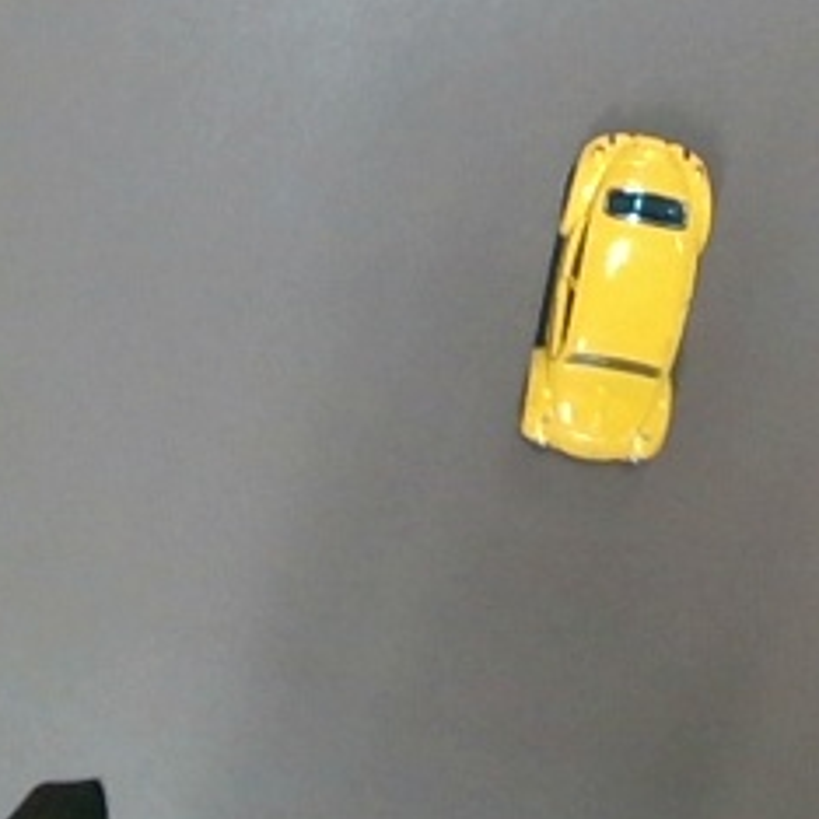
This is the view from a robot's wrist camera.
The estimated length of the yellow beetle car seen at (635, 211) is 105 millimeters.
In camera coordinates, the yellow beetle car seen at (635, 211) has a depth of 421 millimeters.
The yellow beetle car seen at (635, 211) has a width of 46 millimeters.
